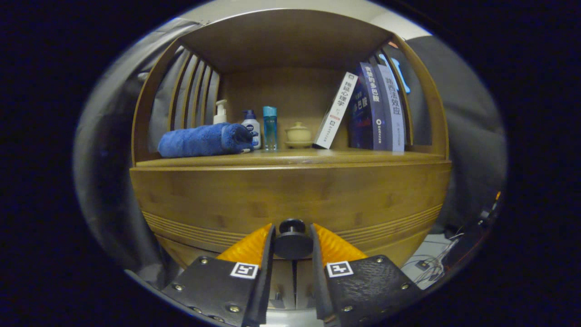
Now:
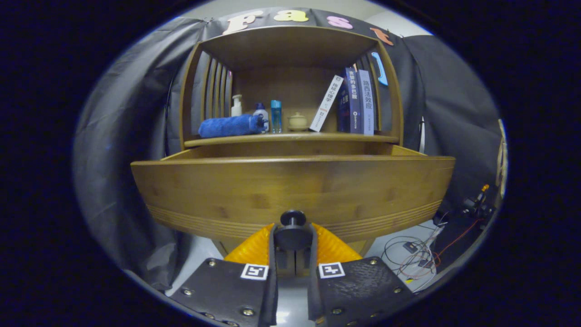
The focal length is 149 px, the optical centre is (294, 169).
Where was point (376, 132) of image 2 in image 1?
[407, 148]
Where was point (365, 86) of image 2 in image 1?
[388, 85]
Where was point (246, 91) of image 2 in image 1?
[236, 97]
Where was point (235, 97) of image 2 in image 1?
[218, 103]
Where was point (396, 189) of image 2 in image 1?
moved
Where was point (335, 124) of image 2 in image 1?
[346, 138]
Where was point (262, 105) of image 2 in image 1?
[252, 113]
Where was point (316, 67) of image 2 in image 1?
[319, 68]
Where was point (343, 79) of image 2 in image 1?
[357, 77]
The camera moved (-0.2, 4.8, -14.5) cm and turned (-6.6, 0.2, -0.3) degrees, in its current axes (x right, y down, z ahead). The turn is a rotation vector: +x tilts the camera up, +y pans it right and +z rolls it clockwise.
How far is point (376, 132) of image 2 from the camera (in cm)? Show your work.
Match in image 1: (407, 148)
Lens distortion: too large to triangulate
Depth by eye ≈ 40.0 cm
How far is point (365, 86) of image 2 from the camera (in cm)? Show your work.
Match in image 1: (388, 85)
Lens distortion: too large to triangulate
Depth by eye ≈ 35.0 cm
